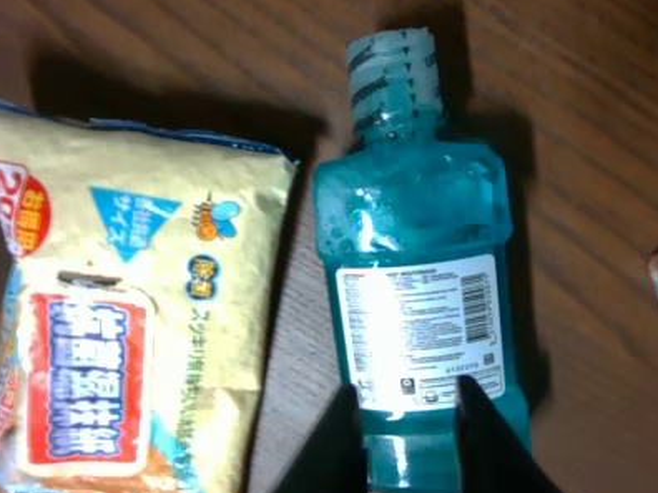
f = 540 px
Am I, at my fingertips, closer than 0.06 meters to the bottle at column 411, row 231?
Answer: Nope.
